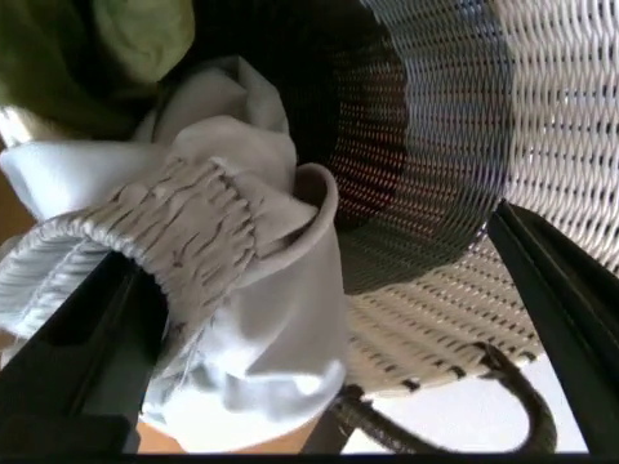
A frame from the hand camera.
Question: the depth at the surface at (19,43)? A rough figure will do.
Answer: about 132 mm

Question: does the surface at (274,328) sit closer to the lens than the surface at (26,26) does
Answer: no

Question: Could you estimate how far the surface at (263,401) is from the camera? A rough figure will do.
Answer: about 177 mm

